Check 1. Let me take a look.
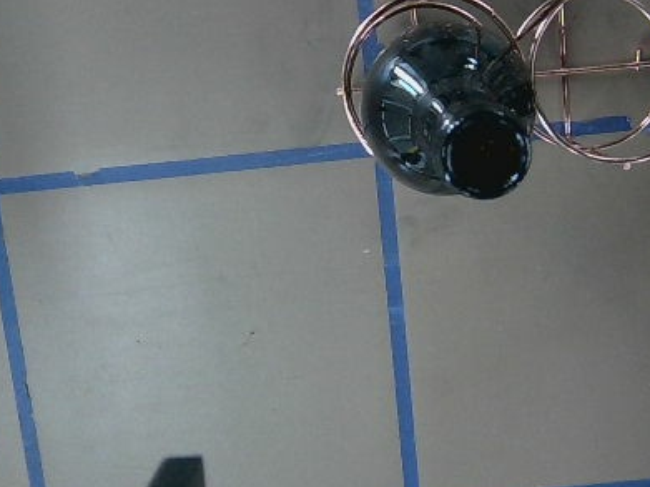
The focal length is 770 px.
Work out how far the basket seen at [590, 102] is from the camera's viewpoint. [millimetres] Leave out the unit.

449

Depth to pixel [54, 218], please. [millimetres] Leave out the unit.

492

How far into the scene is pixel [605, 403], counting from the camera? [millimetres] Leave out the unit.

491

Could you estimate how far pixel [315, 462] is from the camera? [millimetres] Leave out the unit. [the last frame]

515

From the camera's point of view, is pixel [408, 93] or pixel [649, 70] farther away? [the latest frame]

pixel [649, 70]

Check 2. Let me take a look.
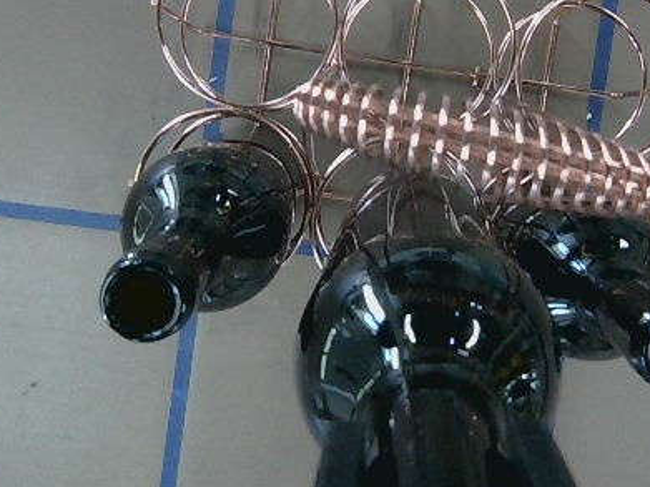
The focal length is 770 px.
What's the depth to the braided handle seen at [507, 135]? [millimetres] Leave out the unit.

162

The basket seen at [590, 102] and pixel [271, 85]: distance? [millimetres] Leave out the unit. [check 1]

193

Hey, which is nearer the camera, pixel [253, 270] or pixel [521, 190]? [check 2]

pixel [521, 190]

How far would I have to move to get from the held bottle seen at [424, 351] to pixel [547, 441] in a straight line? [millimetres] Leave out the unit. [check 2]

43

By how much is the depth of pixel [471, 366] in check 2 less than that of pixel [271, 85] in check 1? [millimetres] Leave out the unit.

285

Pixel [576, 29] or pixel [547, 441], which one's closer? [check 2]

pixel [547, 441]

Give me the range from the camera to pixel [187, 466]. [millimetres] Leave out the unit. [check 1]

145

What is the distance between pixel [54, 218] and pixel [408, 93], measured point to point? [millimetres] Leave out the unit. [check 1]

285

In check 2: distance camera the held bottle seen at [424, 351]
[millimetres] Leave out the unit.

181

